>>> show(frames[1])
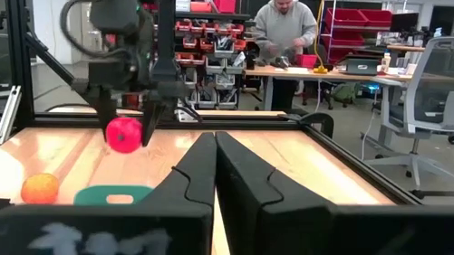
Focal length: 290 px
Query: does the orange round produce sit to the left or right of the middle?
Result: Left
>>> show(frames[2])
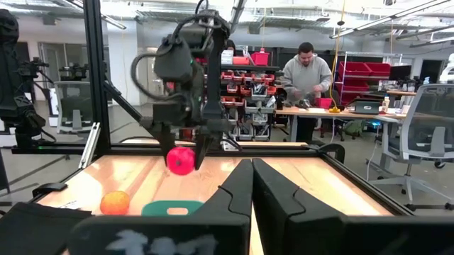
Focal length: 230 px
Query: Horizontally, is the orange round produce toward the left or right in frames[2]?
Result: Left
